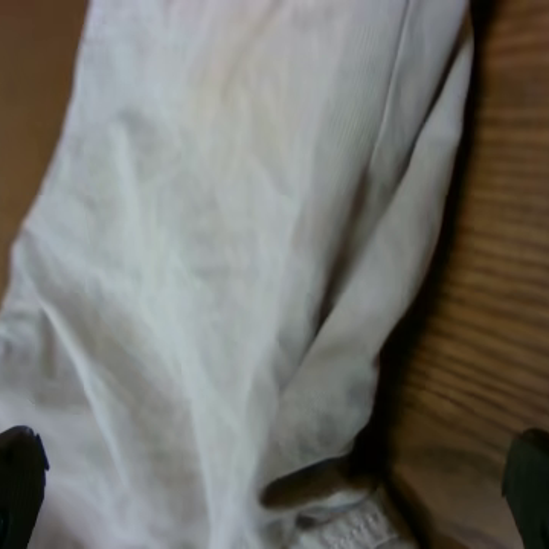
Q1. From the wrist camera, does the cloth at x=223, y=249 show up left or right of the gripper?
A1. Left for the cloth at x=223, y=249.

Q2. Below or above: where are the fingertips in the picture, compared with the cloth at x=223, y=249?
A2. In the picture, the fingertips are below the cloth at x=223, y=249.

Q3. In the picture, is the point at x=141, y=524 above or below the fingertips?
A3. The point at x=141, y=524 appears below the fingertips in the picture.

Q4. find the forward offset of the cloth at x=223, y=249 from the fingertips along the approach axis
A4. Looks like 11.7 centimetres.

